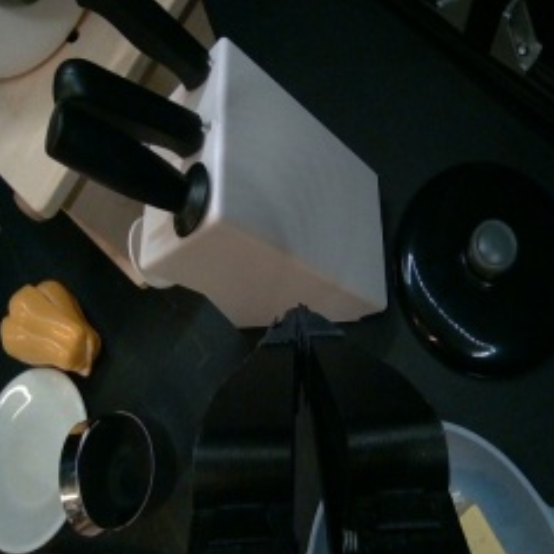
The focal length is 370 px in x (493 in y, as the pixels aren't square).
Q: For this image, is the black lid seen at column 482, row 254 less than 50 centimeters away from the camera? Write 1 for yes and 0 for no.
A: 1
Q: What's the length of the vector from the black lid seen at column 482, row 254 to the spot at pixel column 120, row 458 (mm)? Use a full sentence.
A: A string stretched from the black lid seen at column 482, row 254 to the spot at pixel column 120, row 458 would measure 256 millimeters.
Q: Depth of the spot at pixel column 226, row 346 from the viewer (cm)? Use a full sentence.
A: The range from the camera to the spot at pixel column 226, row 346 is 26.7 centimeters.
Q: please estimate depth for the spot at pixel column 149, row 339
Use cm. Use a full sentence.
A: The estimated depth of the spot at pixel column 149, row 339 from the camera is 28.3 centimeters.
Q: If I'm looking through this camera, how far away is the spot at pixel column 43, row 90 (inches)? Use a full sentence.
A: The spot at pixel column 43, row 90 lies at roughly 8.4 inches from the camera.
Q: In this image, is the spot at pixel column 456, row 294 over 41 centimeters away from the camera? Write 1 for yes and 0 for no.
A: 0
